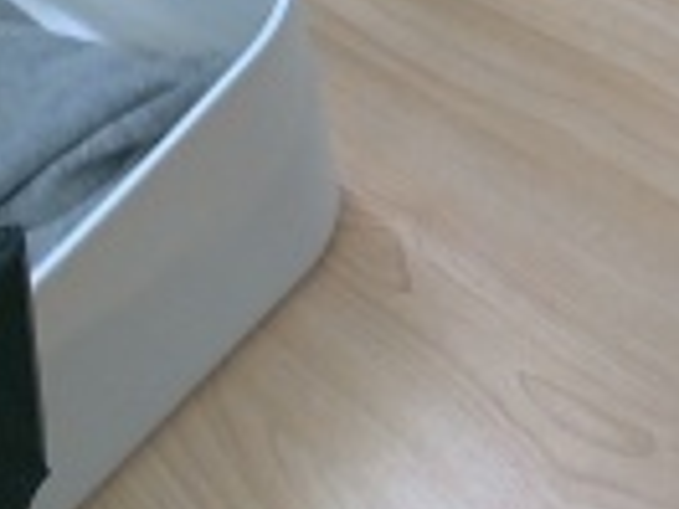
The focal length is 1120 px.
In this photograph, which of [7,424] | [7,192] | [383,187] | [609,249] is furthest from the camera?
[383,187]

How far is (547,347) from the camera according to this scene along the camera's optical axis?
27.6 centimetres

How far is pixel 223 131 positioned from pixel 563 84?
5.20 inches

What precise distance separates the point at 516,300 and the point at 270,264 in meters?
0.064

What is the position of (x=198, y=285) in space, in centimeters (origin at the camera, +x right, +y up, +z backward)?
(-3.1, -0.7, -24.8)

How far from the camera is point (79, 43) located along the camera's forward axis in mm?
322

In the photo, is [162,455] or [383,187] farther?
[383,187]

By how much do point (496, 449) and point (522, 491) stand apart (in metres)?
0.012

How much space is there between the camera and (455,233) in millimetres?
297

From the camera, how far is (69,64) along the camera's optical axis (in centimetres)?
31.1

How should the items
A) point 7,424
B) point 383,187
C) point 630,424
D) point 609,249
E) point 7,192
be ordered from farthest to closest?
point 383,187, point 609,249, point 630,424, point 7,192, point 7,424

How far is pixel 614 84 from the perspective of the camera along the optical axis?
313 millimetres

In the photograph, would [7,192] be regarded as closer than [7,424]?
No

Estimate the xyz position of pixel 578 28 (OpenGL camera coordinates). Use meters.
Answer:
(0.071, 0.067, -0.326)

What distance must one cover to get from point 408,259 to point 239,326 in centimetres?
4.9

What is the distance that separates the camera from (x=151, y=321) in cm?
24.0

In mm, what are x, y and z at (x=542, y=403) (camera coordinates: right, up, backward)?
(49, -36, -269)

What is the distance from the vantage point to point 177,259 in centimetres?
23.3

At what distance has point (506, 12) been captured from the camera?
1.097 feet

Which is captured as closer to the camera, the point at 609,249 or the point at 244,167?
the point at 244,167

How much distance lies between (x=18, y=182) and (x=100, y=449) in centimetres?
6.8

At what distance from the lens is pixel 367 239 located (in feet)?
0.992

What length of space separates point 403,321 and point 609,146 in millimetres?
76
